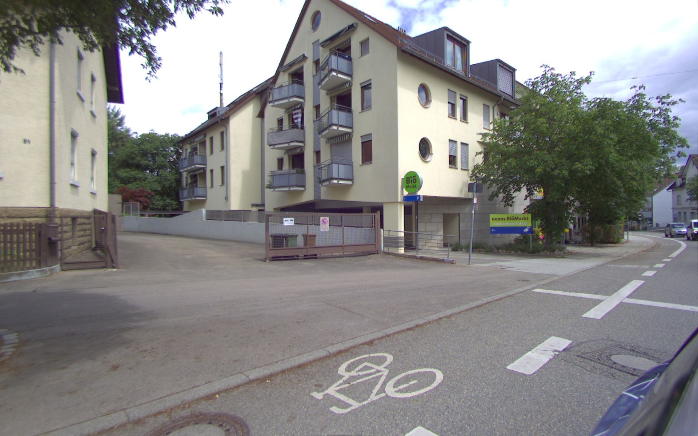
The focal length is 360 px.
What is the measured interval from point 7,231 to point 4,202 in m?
1.81

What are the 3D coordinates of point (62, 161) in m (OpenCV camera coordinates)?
(-8.12, -1.45, 10.39)

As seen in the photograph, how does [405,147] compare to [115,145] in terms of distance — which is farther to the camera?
[115,145]

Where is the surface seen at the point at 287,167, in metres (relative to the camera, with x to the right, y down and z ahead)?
(-3.93, -3.07, 24.91)

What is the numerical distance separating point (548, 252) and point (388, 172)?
9061 millimetres

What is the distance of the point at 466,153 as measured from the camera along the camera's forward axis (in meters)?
21.5

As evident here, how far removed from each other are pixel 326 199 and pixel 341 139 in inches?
215

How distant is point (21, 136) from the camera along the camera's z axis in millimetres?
9664

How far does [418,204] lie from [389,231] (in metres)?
3.76

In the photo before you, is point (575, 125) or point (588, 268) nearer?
point (588, 268)

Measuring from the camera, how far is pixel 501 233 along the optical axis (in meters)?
22.9

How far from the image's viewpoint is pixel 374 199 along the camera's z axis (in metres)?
18.6

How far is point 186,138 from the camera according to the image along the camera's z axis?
1423 inches

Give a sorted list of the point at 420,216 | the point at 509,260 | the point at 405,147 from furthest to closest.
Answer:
the point at 420,216
the point at 405,147
the point at 509,260

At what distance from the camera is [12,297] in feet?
22.4

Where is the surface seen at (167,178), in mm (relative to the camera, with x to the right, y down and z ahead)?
(-16969, -3209, 34586)

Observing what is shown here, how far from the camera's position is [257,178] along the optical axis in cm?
2975

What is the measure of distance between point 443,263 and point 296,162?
15.3 m

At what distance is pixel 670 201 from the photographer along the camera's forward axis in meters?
74.9

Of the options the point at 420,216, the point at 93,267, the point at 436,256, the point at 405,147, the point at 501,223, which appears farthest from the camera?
the point at 420,216

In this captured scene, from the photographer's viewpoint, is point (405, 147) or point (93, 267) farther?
point (405, 147)

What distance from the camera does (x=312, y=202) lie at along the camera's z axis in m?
28.1

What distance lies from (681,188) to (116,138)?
303ft
